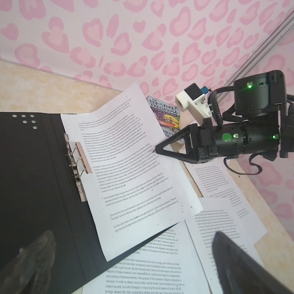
Given the paperback @ (165,114) and point (213,112), return the one farther from the camera. the paperback @ (165,114)
Given point (258,216) and point (43,65), return the one farther from the camera. point (258,216)
Given point (113,151) and point (169,276), return the one farther from the camera. point (113,151)
Given point (9,102) and point (39,64), return the one farther from the camera. point (39,64)
Estimate, in the real 3D scene, the distance from point (113,151) to the paperback @ (165,114). roughly 27.0 cm
If I drew a straight line from point (258,216) to point (169,276), how long would it be? roughly 42.4 cm
Give the 3D distance separating point (43,65) and point (9,102). roughly 18.3 cm
